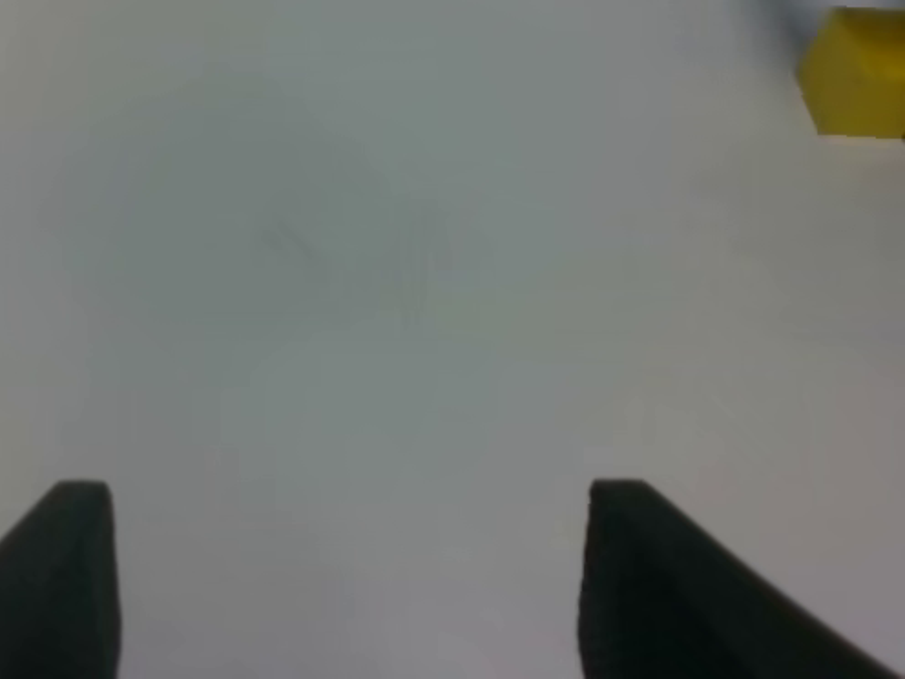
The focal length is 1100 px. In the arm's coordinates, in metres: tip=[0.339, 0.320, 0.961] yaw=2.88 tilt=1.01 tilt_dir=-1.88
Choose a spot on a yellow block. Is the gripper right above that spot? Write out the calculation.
Yellow block: pixel (851, 75)
Going straight down, the gripper lands: below the image
Error right in the image: about 0.236 m
Error up in the image: about 0.283 m
Image right, in the arm's axes = (cos(yaw), sin(yaw)) = (cos(2.88), sin(2.88)) = (-0.966, 0.259)
Image up, in the arm's axes = (-sin(yaw), cos(yaw)) = (-0.259, -0.966)
Move = error right * image right + error up * image up = 0.236 * (-0.966, 0.259) + 0.283 * (-0.259, -0.966) = (-0.301, -0.212) m
Goal = tip + move = (0.339, 0.320) + (-0.301, -0.212) = (0.038, 0.108) m
Distance to move = sqrt((-0.301)^2 + (-0.212)^2) = 0.368 m
Lined up (within 0.02 m)? 0.368 >= 0.02, so no
